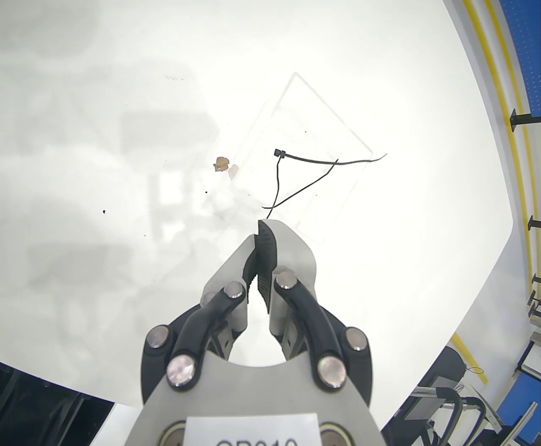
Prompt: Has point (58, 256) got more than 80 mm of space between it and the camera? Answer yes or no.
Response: Yes.

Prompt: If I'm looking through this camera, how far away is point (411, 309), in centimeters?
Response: About 32.2 cm from the camera.

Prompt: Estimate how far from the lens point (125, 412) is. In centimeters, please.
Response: 18.2 cm.

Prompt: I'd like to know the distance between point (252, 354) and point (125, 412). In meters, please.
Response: That's roughly 0.133 m.

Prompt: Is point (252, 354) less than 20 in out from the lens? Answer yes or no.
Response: Yes.

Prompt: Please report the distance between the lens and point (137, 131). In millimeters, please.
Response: It's 148 mm away.

